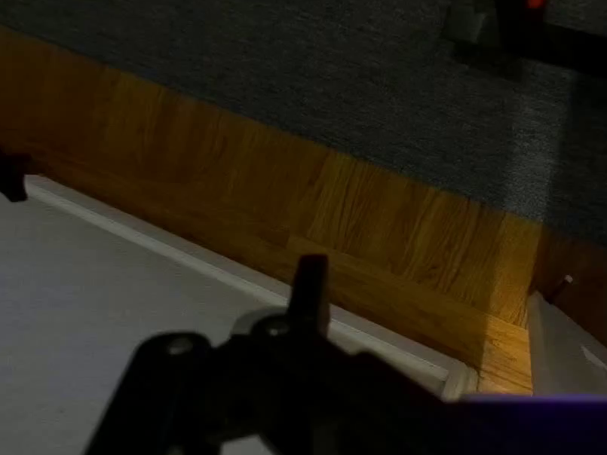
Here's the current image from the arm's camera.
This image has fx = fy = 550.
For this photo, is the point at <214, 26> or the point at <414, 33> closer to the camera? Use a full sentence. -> Measured from the camera, the closer of the point at <214, 26> and the point at <414, 33> is the point at <414, 33>.
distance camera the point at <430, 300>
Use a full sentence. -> In this image, the depth of the point at <430, 300> is roughly 1.4 metres.
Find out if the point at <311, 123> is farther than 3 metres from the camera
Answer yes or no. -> No.
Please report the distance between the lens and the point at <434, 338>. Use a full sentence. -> Along the camera's viewing axis, the point at <434, 338> is 1.4 metres out.
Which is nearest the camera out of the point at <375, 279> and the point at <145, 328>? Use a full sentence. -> The nearer to the camera, of the point at <375, 279> and the point at <145, 328>, is the point at <145, 328>.
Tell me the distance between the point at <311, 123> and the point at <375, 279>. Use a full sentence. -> The point at <375, 279> lies at a distance from the point at <311, 123> of about 0.4 metres.
